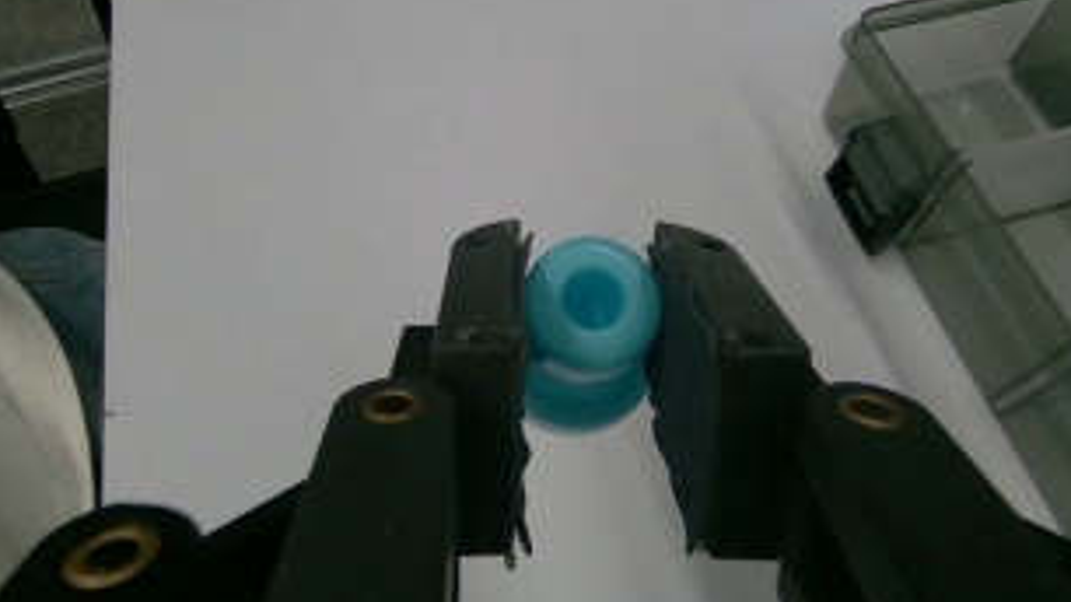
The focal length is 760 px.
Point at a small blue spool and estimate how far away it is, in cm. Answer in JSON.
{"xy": [589, 281], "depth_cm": 9.6}
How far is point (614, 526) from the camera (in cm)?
17.8
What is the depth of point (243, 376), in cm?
20.4
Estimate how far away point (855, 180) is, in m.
0.205
